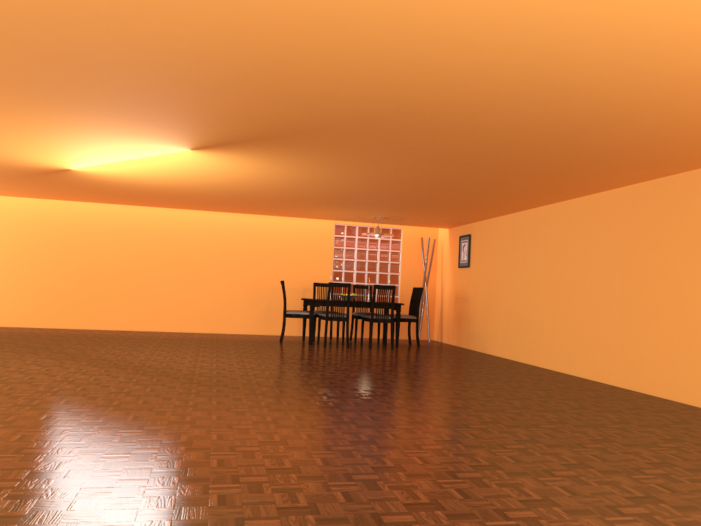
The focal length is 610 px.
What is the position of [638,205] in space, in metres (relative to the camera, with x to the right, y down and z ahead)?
(2.39, -0.48, 5.04)

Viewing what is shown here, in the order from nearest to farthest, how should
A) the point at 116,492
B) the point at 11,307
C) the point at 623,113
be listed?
the point at 116,492 < the point at 623,113 < the point at 11,307

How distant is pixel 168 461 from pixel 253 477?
39 cm

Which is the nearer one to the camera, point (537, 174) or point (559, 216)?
point (537, 174)

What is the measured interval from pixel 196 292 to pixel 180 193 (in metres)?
2.24

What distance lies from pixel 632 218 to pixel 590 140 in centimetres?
161

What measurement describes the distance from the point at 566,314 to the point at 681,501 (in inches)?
154

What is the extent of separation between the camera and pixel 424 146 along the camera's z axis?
13.7ft

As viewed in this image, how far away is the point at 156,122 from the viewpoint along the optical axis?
3.86 meters

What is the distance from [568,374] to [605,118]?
3196mm

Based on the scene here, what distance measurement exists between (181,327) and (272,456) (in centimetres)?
649

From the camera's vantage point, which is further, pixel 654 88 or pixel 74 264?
pixel 74 264

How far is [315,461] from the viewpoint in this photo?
248 cm

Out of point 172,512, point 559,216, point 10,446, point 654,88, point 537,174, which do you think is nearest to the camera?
point 172,512

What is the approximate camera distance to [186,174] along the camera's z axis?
5.65 meters

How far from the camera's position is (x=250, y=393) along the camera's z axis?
3.99 metres

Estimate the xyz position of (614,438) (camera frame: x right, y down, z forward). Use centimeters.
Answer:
(138, 92, 317)

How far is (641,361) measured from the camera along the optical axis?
490cm

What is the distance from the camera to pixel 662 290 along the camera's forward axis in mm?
4719

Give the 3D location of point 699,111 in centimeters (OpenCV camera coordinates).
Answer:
(181, -78, 314)

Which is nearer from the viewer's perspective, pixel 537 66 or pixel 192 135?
pixel 537 66

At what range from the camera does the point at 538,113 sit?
10.8 ft

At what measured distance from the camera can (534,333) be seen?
6537 mm
